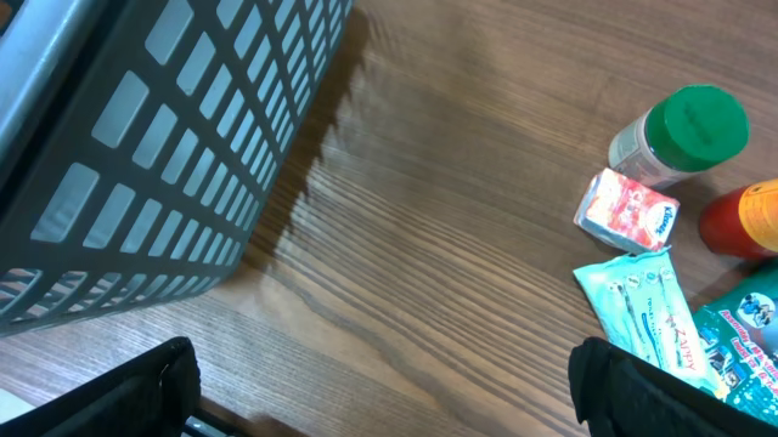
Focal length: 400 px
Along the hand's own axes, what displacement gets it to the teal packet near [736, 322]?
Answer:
Right by 29.5 cm, down by 15.3 cm and forward by 19.0 cm.
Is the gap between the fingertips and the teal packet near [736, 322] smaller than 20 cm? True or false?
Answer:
False.
